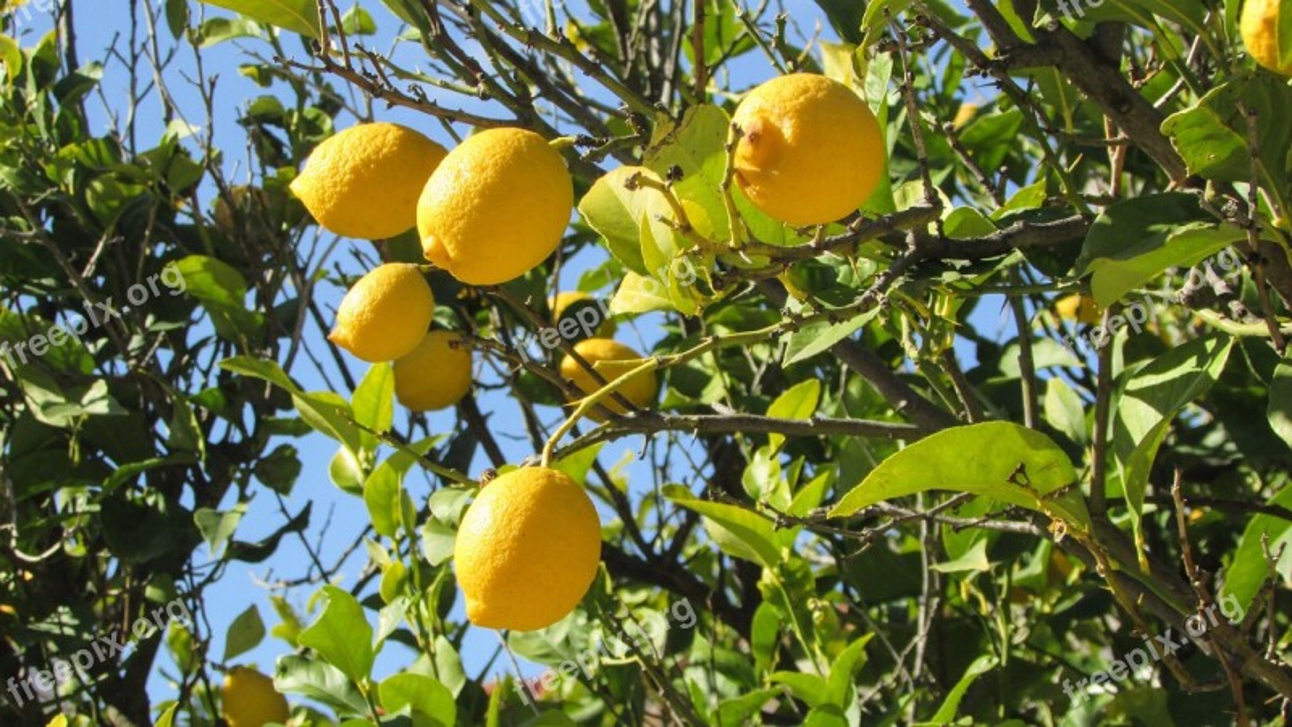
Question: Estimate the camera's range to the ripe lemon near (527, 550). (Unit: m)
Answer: 0.940

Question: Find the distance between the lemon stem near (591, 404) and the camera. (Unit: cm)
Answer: 99.6

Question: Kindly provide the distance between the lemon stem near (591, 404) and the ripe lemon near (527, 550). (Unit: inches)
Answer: 3.5

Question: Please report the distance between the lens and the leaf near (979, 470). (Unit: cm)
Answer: 95.9

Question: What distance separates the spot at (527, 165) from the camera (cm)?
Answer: 93.7

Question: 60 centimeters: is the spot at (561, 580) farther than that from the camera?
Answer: Yes.

